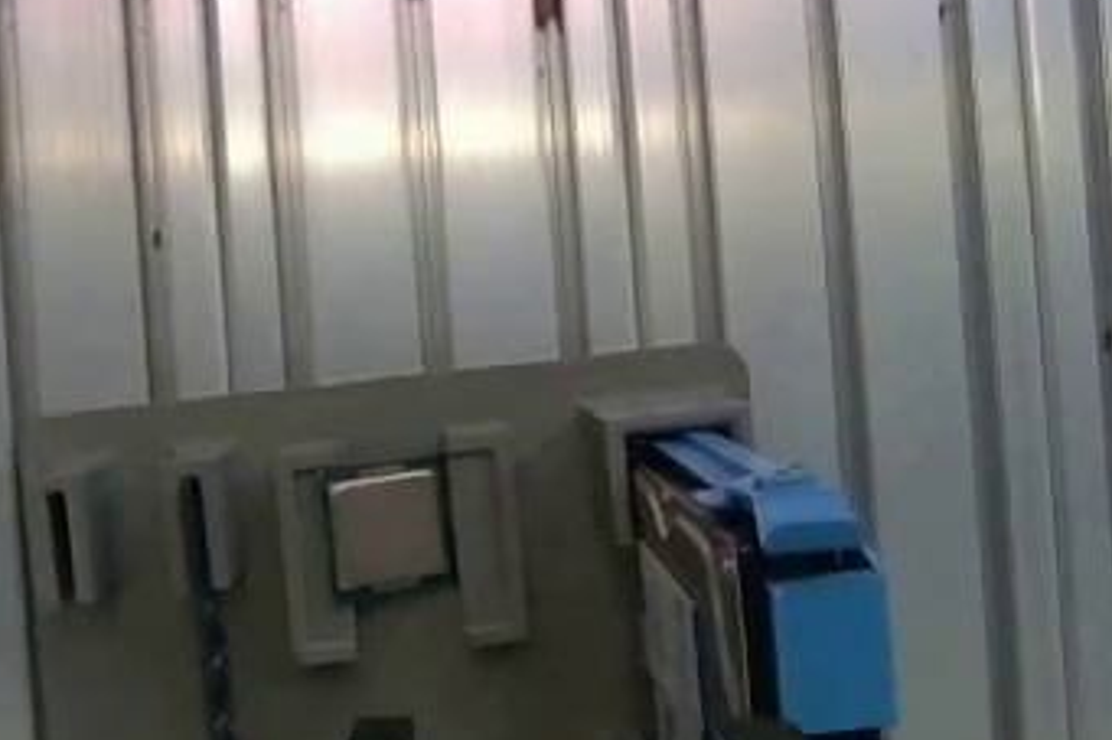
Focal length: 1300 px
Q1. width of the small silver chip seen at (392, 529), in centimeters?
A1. Maybe 3.2 centimeters.

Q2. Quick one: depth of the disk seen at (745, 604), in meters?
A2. Roughly 0.221 meters from the viewpoint.

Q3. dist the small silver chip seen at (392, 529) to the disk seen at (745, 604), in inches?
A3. Roughly 6.1 inches in a straight line.

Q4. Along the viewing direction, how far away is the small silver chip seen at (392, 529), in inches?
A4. 14.1 inches, roughly.

